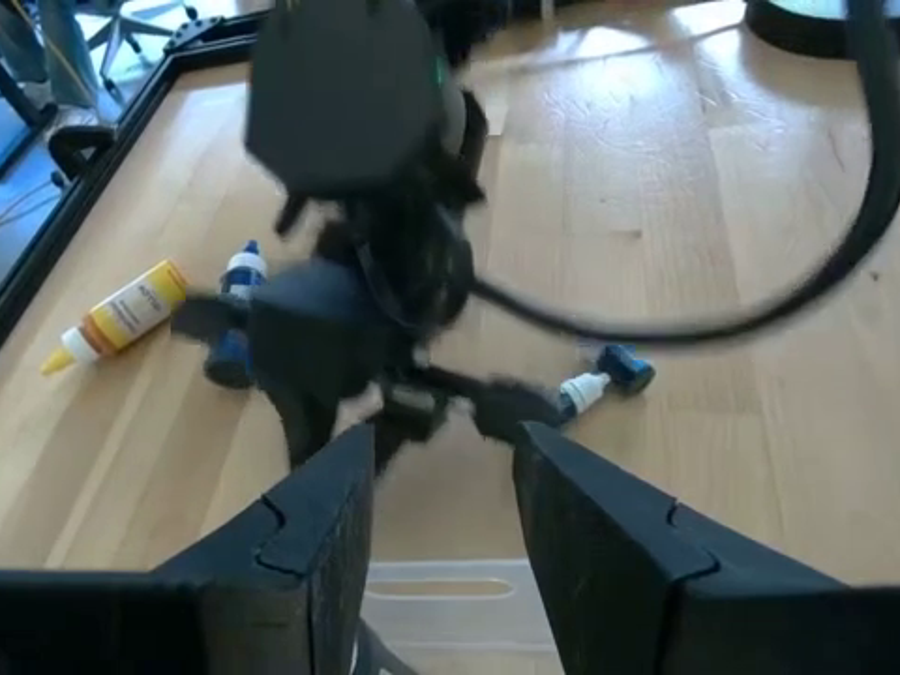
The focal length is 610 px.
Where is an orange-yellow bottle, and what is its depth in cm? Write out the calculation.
Location: (143, 302)
Edge pixels: (42, 372), (184, 277)
Apparent span = √((184 − 42)² + (372 − 277)²) = 171 px
Physical span ≈ 12.1 cm
Depth = focal length × physical span / apparent span = 610 × 12.1 / 171 = 43.2 cm
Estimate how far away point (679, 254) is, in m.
0.366
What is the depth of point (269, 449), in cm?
36.0
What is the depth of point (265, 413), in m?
0.378
